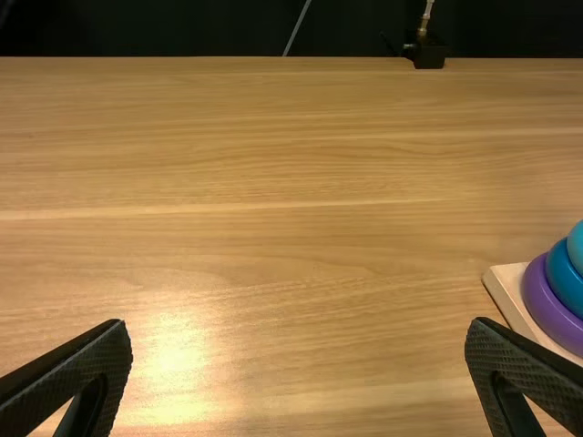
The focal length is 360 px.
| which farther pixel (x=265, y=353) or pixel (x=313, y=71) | Pixel (x=313, y=71) |
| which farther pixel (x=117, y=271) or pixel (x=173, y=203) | Pixel (x=173, y=203) |
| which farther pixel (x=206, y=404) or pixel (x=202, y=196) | Pixel (x=202, y=196) |
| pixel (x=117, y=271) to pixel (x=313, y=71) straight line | 408 mm |
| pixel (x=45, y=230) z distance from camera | 280 mm |
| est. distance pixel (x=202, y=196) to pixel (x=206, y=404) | 177 mm |
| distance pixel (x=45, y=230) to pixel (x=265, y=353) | 205 mm |
